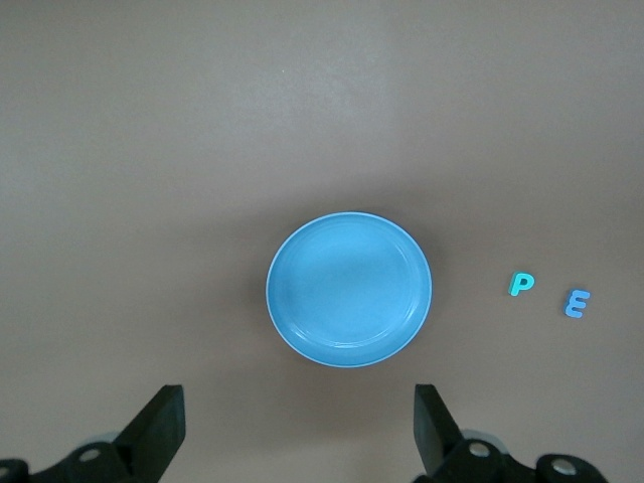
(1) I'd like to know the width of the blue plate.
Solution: From the image, the width of the blue plate is estimated at 197 millimetres.
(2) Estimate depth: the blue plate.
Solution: The blue plate appears at a camera distance of 485 millimetres.
